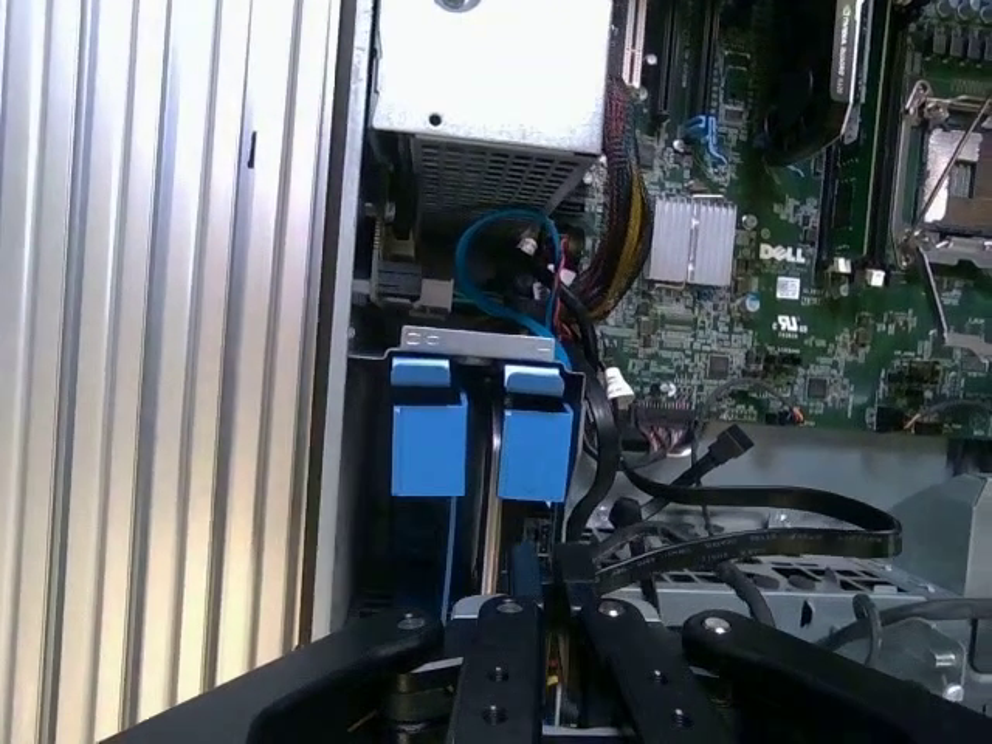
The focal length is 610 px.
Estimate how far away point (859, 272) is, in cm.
31.0
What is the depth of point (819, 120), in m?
0.255
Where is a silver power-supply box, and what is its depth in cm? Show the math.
Location: (493, 84)
Edge pixels: (372, 109), (603, 109)
Size in the image = 603 − 372 = 231 px
Actual size ≈ 6.2 cm
Distance from the camera = focal length × actual size ÷ size in the image = 610 × 6.2 ÷ 231 = 16.4 cm
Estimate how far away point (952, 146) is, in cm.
32.9
